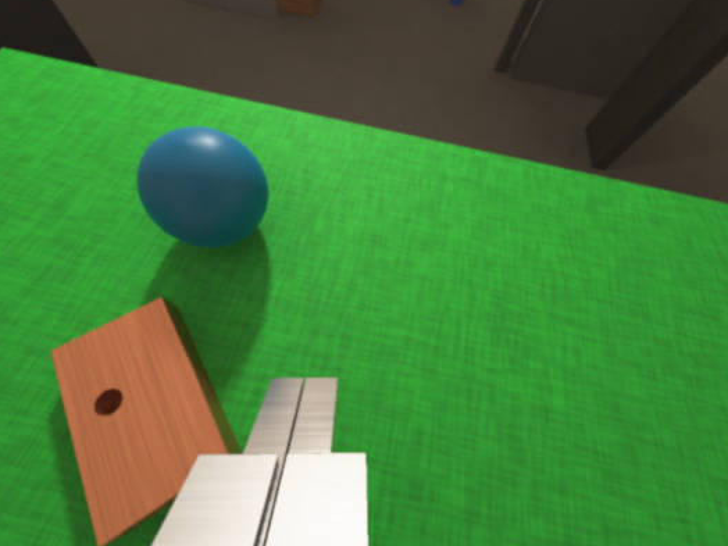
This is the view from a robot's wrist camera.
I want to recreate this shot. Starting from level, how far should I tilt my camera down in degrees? 64°.
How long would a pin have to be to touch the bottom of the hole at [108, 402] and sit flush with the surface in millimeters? 12 millimeters.
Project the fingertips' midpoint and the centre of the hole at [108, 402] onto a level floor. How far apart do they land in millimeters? 90 millimeters.
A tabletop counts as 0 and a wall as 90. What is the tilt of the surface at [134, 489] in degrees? 0°.
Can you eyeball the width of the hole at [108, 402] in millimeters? 12 millimeters.
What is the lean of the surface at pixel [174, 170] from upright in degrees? 65°.
